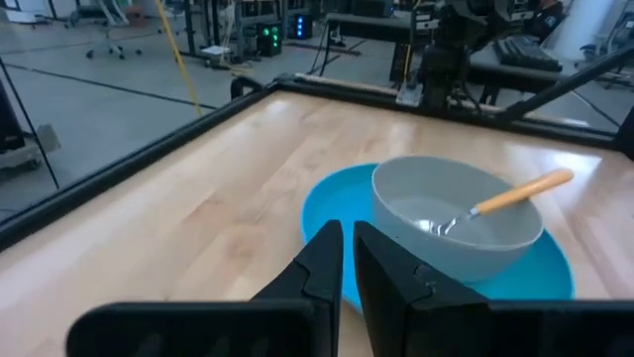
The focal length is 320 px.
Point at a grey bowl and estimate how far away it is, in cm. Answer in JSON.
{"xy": [428, 187], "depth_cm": 37.4}
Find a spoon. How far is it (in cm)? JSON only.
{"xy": [562, 175], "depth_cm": 30.6}
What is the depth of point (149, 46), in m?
4.828
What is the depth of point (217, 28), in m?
4.448
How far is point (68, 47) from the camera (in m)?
4.340
